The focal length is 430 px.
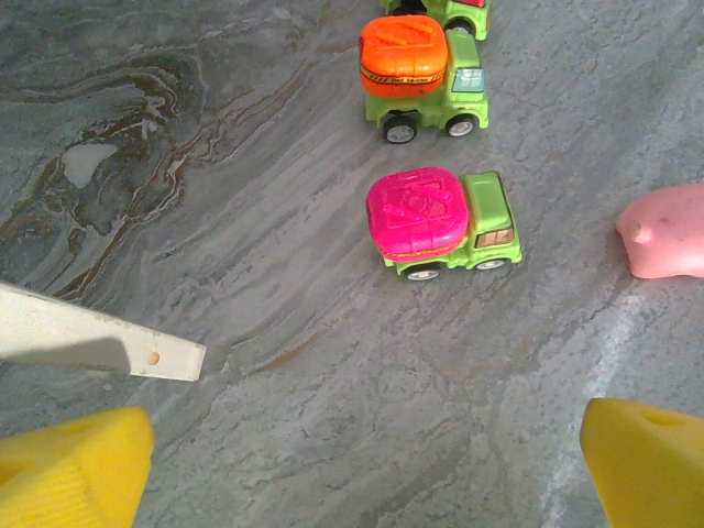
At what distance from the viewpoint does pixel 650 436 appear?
73 mm

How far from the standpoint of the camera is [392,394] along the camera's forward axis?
14.0 centimetres

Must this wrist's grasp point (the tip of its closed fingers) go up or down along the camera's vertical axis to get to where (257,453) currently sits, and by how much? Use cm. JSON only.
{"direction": "down", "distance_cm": 2.5}

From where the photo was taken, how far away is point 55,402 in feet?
0.47

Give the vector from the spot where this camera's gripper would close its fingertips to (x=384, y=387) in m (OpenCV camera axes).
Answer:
(0.008, 0.005, 0.048)

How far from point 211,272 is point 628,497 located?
0.439 ft

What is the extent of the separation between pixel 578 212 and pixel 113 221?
0.17m

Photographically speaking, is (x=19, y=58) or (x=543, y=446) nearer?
(x=543, y=446)

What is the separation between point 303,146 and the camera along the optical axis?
0.17 meters

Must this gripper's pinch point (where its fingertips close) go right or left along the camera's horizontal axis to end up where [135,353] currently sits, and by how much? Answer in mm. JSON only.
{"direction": "left", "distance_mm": 54}

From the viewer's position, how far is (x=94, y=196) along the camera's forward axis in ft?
0.54

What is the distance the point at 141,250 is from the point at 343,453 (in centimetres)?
10.2

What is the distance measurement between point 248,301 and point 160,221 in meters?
0.05

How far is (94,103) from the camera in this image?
178 millimetres

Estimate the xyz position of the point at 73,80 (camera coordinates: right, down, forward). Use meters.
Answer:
(-0.122, -0.079, 0.182)

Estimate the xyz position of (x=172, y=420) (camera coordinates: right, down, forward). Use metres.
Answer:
(-0.060, 0.051, 0.139)

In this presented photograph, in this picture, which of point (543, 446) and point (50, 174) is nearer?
point (543, 446)

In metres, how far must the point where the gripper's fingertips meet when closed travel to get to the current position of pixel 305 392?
0.05

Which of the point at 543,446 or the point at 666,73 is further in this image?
the point at 666,73

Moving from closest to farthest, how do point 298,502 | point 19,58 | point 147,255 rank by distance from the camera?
point 298,502
point 147,255
point 19,58

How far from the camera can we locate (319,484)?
0.13 m

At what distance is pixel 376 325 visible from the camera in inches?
5.81

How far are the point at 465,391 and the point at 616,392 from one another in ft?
0.16

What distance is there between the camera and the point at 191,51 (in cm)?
18.6

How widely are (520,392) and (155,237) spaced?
0.14 m

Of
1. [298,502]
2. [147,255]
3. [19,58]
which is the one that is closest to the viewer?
[298,502]

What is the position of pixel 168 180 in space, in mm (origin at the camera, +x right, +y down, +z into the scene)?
(-73, -32, 166)
